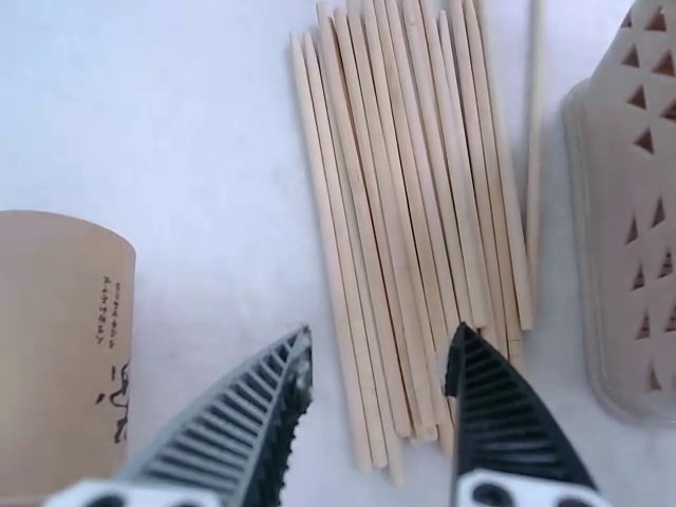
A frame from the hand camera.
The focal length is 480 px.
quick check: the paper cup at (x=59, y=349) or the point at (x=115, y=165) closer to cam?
Between the paper cup at (x=59, y=349) and the point at (x=115, y=165), the one closer to the camera is the paper cup at (x=59, y=349).

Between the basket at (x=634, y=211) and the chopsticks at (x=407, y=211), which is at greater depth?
As for the basket at (x=634, y=211) and the chopsticks at (x=407, y=211), the farther away is the chopsticks.

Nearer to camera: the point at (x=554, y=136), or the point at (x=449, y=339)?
The point at (x=554, y=136) and the point at (x=449, y=339) differ in depth, and the closer of them is the point at (x=449, y=339).

